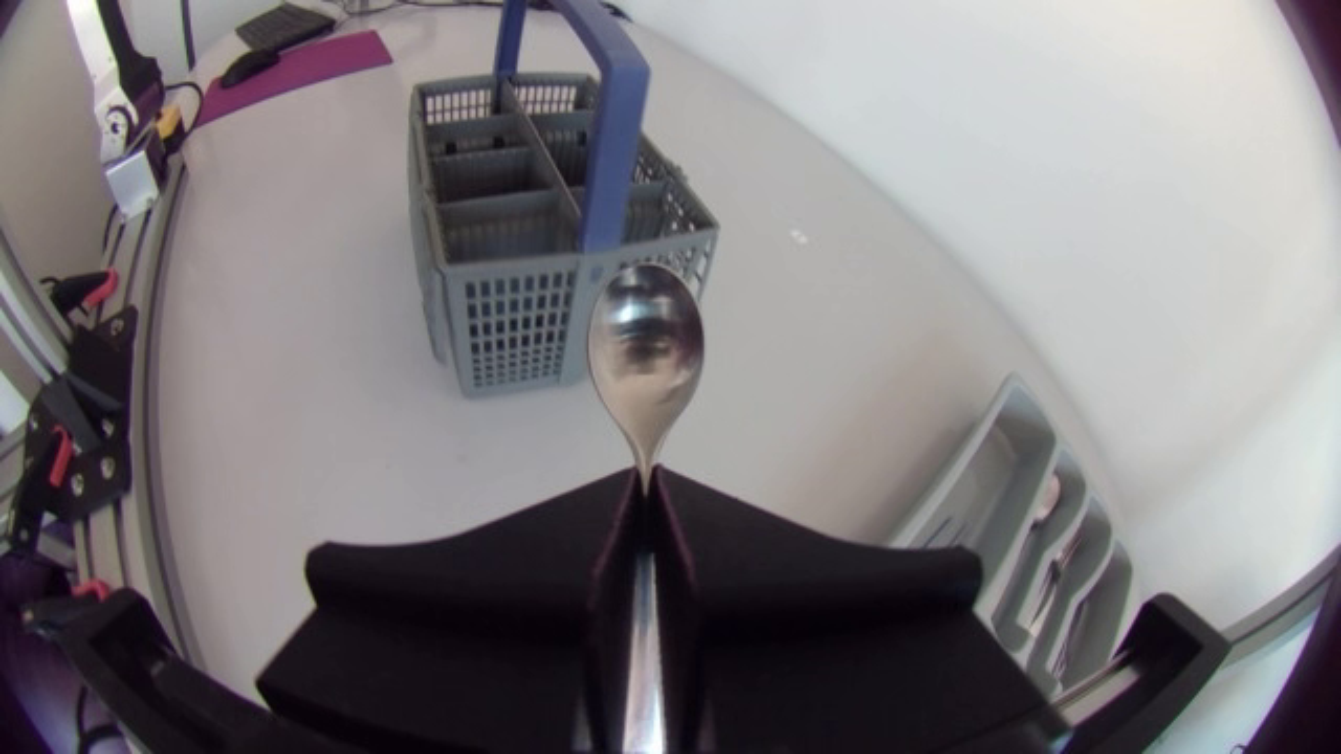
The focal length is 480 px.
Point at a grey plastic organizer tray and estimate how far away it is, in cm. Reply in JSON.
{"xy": [990, 509], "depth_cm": 32.9}
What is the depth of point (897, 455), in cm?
34.5
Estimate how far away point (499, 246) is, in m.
0.26
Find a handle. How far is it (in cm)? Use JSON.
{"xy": [621, 63], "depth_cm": 15.5}
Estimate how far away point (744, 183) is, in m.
0.53
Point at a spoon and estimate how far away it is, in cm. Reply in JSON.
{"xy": [644, 336], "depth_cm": 10.4}
